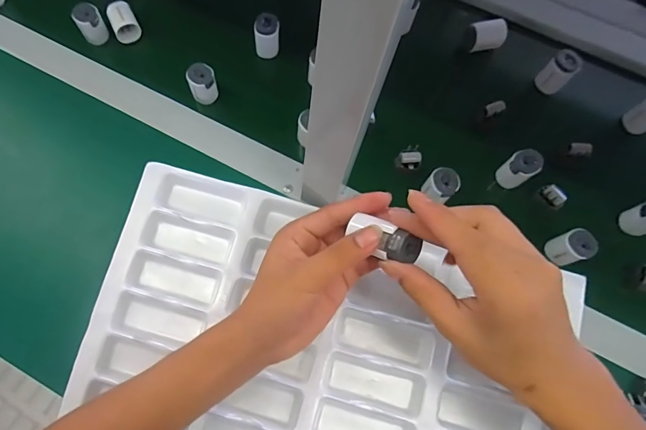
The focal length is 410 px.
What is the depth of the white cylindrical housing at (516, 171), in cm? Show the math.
Opposite edges: (496, 183), (540, 153)
Physical size ≈ 5.8 cm
Size in the image = sqrt((540 - 496)^2 + (183 - 153)^2) = 53 px
Distance = focal length * physical size / size in the image = 410 * 5.8 / 53 = 44.9 cm
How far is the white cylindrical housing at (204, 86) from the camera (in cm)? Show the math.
Opposite edges: (195, 62), (209, 105)
Physical size ≈ 5.2 cm
Size in the image = sqrt((209 - 195)^2 + (105 - 62)^2) = 45 px
Distance = focal length * physical size / size in the image = 410 * 5.2 / 45 = 47.4 cm
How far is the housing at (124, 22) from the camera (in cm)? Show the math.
Opposite edges: (113, 2), (133, 43)
Physical size ≈ 5.8 cm
Size in the image = sqrt((133 - 113)^2 + (43 - 2)^2) = 46 px
Distance = focal length * physical size / size in the image = 410 * 5.8 / 46 = 51.7 cm
